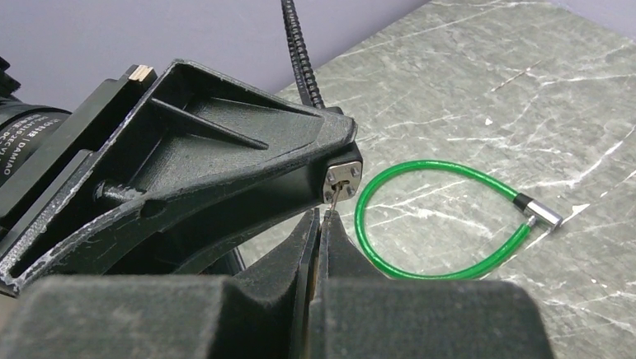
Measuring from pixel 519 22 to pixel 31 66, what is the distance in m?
0.807

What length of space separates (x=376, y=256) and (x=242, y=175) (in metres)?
0.378

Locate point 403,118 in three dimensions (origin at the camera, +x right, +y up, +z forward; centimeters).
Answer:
(14.5, 10.4, 59.6)

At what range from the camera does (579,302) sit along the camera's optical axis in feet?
1.263

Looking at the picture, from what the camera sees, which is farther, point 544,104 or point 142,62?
point 142,62

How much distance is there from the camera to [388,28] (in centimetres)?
73.4

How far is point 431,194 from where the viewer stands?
1.672 ft

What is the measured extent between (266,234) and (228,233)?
404mm

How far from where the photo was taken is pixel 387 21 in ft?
2.545

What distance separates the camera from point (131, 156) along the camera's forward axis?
138 millimetres

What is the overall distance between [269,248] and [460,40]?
0.509 m

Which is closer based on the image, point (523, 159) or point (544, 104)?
point (523, 159)

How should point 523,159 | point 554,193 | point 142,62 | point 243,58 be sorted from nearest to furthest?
point 554,193, point 523,159, point 142,62, point 243,58

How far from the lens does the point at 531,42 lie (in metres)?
0.597

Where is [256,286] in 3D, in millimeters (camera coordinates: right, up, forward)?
(-12, -21, 71)

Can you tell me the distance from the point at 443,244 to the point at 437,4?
52.8cm

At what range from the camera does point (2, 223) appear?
0.118 metres

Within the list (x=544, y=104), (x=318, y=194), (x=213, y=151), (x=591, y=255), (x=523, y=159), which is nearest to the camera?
(x=213, y=151)

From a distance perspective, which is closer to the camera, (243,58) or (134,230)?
(134,230)

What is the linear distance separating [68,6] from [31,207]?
0.538 meters

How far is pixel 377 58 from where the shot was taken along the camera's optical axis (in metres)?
0.694

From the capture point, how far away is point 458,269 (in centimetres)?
44.5

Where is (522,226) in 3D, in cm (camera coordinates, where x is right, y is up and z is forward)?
(25.5, -5.9, 43.3)
